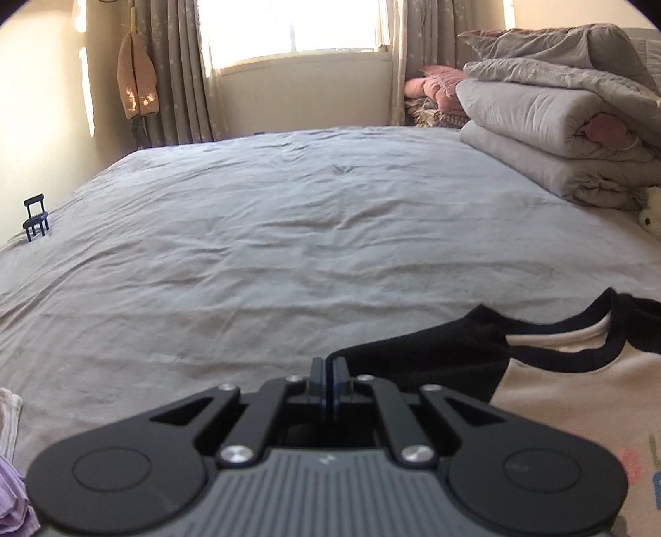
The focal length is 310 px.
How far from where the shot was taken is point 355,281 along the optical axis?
0.29 m

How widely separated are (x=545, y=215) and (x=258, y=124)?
2.16 m

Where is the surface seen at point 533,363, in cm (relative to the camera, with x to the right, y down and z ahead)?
(14.6, 5.1, 17.8)

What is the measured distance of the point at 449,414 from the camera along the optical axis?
0.242ft

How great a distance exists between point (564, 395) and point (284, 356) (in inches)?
7.95

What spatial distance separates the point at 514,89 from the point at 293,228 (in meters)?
0.72

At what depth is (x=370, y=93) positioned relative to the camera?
186.8cm

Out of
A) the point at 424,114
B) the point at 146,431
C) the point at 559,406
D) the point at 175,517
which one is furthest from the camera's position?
the point at 424,114

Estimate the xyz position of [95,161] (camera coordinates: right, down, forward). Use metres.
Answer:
(-1.595, -0.892, 1.541)

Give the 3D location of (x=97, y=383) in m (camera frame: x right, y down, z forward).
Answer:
(-0.186, 0.075, 0.192)

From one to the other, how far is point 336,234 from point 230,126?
7.103ft

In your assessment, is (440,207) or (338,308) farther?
(440,207)

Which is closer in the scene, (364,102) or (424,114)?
(424,114)

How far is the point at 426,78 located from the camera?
1.48 meters

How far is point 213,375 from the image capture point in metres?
0.20

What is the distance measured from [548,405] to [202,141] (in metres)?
2.40

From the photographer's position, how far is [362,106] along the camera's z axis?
193.0 centimetres

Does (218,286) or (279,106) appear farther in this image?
(279,106)

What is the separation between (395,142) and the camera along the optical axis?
84.9cm

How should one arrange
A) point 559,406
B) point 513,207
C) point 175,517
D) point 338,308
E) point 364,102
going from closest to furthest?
point 175,517 → point 559,406 → point 338,308 → point 513,207 → point 364,102

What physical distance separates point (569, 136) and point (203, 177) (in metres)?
0.81

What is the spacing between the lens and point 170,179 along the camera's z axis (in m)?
0.70

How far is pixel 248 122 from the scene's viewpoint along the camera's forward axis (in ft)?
6.61
